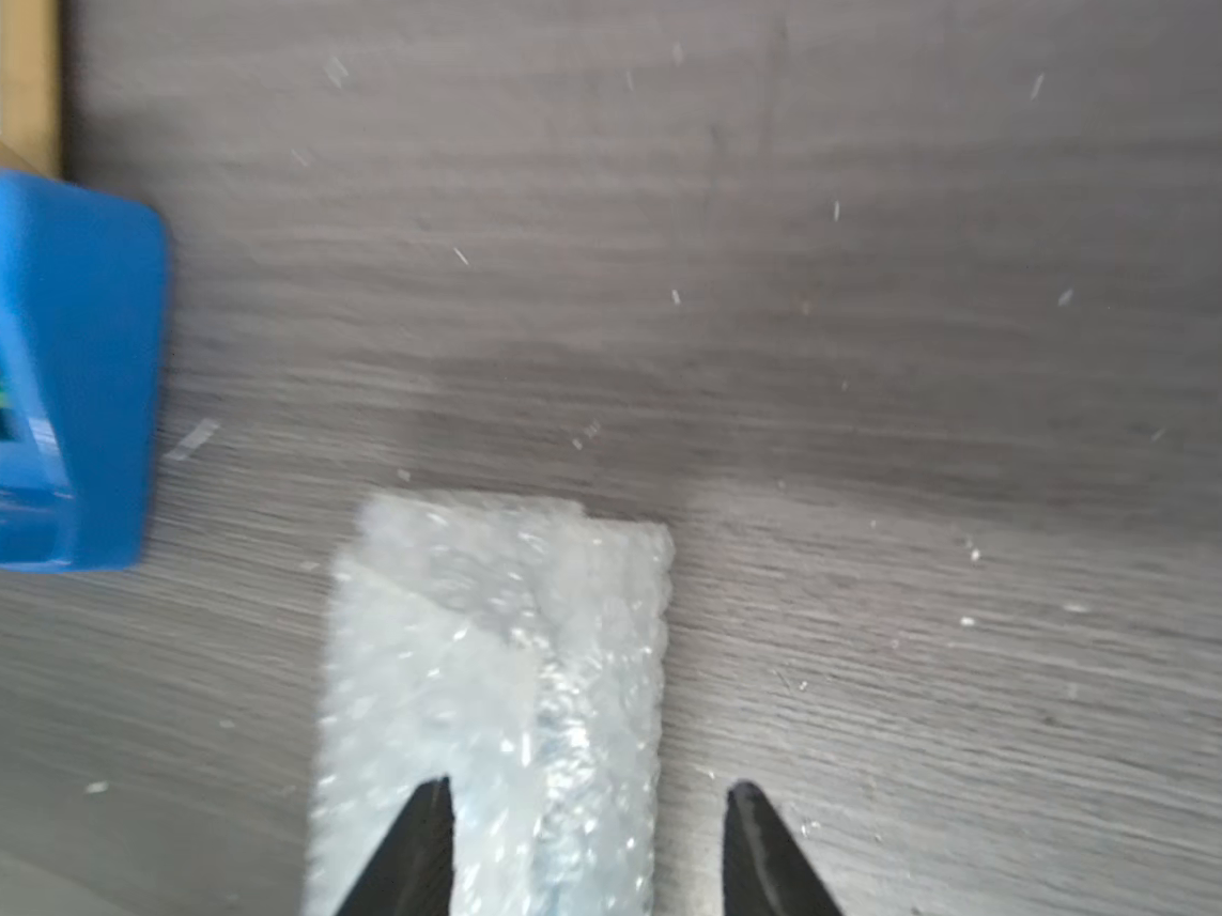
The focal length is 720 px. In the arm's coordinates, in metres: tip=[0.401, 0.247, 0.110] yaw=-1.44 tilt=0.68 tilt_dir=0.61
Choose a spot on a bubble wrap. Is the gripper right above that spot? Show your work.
Bubble wrap: pixel (497, 603)
Going straight down, the gripper lands at: (739, 669)
Offset right in the picture ≈ -0.046 m
Offset up in the picture ≈ 0.018 m
Picture right, in the arm's axes = (cos(yaw), sin(yaw)) = (cos(-1.44), sin(-1.44)) = (0.130, -0.991)
Picture up, in the arm's axes = (-sin(yaw), cos(yaw)) = (0.991, 0.130)
Move = offset right × picture right + offset up × picture up = -0.046 × (0.130, -0.991) + 0.018 × (0.991, 0.130) = (0.012, 0.048) m
Goal = tip + move = (0.401, 0.247) + (0.012, 0.048) = (0.413, 0.295) m
Distance to move = √(0.012² + 0.048²) = 0.049 m
Lined up (within 0.02 m)? 0.049 ≥ 0.02, so no
